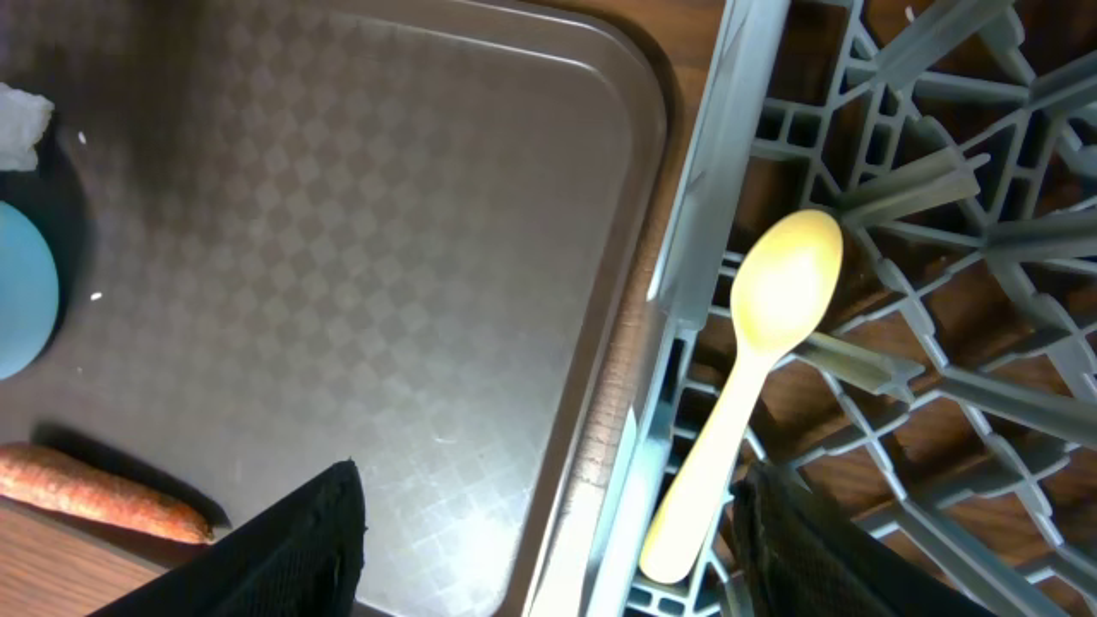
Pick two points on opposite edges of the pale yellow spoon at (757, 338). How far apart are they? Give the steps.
True size ≈ 15.3 cm
Endpoints: (642, 570), (821, 213)
Apparent size = √((821 - 642)² + (570 - 213)²) = 399 px
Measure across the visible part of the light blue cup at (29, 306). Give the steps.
True size ≈ 7.4 cm
Endpoints: (29, 221), (29, 364)
Apparent size = 364 - 221 = 143 px
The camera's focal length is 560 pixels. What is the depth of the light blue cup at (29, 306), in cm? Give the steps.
Distance = focal length × true size / apparent size = 560 × 7.4 / 143 = 29.0 cm
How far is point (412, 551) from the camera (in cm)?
26.3
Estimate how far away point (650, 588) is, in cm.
22.5
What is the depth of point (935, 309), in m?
0.217
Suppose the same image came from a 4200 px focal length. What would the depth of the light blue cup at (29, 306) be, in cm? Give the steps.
Distance = focal length × true size / apparent size = 4200 × 7.4 / 143 = 217.3 cm
